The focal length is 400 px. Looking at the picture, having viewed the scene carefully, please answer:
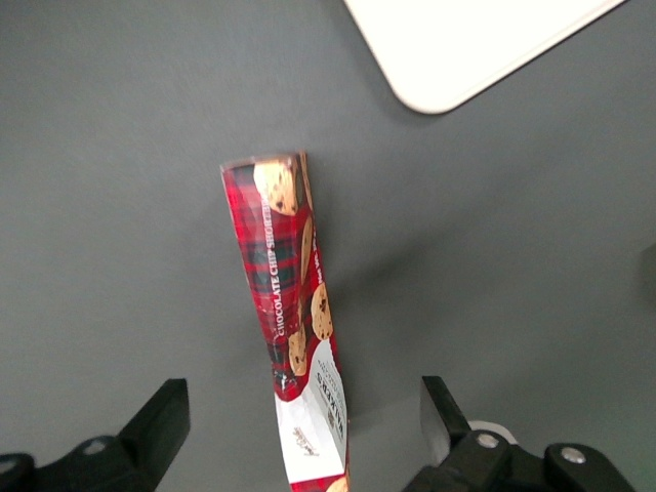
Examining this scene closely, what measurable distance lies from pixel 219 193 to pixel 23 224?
15.3 cm

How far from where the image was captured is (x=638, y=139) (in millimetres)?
310

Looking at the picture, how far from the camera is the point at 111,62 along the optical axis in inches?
11.05

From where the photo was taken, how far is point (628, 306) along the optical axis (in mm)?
344

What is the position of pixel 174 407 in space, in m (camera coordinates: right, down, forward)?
(-0.053, 0.053, 0.135)

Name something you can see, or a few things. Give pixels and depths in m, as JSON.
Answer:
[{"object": "red cookie box", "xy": [287, 306], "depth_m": 0.234}, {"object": "tray", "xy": [462, 52], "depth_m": 0.287}]

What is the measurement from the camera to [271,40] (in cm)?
28.2

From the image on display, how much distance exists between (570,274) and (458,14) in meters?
0.225

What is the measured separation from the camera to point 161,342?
333 mm

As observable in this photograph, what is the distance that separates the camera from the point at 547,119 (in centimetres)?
30.3

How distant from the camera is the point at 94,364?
0.334m

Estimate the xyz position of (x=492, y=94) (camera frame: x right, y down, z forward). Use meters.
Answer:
(0.121, -0.118, 0.297)

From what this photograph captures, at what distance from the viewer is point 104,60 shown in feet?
0.919

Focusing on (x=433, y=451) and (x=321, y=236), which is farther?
(x=321, y=236)

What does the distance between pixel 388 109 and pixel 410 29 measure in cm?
5.6

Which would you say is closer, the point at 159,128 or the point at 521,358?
the point at 159,128

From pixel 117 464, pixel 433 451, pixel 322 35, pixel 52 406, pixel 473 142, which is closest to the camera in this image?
pixel 117 464

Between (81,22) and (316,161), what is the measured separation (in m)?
0.187
